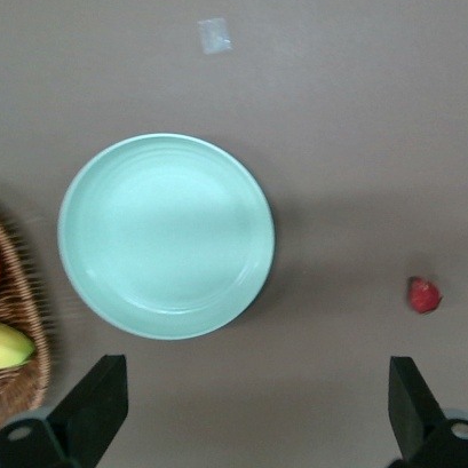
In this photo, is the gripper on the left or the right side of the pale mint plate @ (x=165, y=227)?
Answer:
right
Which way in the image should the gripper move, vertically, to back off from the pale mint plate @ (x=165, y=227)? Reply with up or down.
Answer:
down
